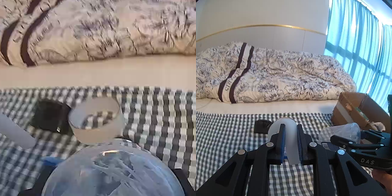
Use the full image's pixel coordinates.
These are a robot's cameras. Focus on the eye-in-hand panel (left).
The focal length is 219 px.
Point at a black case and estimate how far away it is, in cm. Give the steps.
Location: (49, 116)
Opposite edges: (49, 131), (57, 100)
Apparent span = sqrt((57 - 49)**2 + (131 - 100)**2) = 32 px
Actual span ~ 5.3 cm
Depth = focal length * actual span / apparent span = 219 * 5.3 / 32 = 36.3 cm
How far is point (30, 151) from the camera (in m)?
0.338
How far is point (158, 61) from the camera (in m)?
0.442
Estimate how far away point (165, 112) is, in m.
0.331
